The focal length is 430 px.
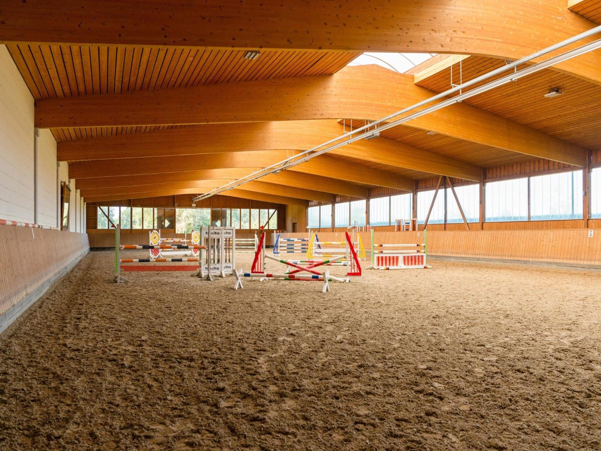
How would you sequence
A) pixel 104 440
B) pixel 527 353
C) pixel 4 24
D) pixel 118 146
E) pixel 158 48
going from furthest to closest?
1. pixel 118 146
2. pixel 158 48
3. pixel 4 24
4. pixel 527 353
5. pixel 104 440

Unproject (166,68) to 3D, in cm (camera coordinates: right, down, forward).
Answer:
(-295, -345, 945)

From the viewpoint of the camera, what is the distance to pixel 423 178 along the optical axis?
25359 mm

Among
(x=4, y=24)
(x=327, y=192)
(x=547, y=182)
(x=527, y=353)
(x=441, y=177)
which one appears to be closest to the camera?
(x=527, y=353)

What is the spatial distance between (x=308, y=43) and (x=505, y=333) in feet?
17.9

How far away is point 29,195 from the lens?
33.1 ft

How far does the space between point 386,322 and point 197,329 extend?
232 cm

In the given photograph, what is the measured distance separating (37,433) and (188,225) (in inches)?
1487

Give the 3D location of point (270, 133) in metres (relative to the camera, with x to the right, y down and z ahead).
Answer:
(-1.09, -3.38, 15.75)

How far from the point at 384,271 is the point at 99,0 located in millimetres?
10098

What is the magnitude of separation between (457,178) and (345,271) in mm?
12060

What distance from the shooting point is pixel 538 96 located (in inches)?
501

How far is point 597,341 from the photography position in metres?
4.43

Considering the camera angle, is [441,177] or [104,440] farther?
[441,177]

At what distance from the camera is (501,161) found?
20031mm

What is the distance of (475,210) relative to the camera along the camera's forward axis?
2219cm

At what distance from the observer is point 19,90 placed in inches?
344

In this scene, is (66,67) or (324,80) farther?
(324,80)

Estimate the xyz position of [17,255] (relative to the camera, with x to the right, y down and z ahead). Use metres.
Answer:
(-3.86, 0.41, 5.87)

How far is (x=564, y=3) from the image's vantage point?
8820mm

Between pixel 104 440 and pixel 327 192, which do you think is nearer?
pixel 104 440

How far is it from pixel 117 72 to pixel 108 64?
517 millimetres

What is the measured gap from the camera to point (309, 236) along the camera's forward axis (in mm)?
30172
